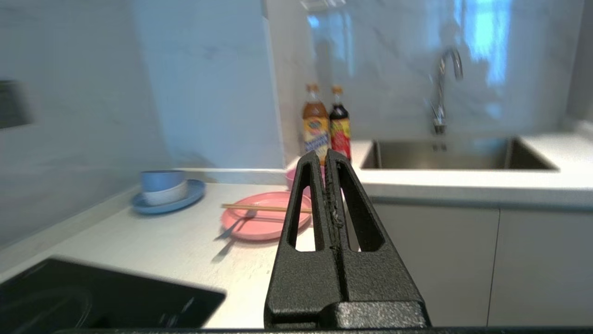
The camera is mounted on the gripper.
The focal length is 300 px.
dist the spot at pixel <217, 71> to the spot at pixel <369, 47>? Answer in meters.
About 0.721 meters.

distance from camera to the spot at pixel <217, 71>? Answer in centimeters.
About 82.7 centimeters.

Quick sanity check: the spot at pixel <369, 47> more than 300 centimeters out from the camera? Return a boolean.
False

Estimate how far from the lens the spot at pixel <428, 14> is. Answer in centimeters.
About 114.2 centimeters.

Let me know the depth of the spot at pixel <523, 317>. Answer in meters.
About 0.824 meters.

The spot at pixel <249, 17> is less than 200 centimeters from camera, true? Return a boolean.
True

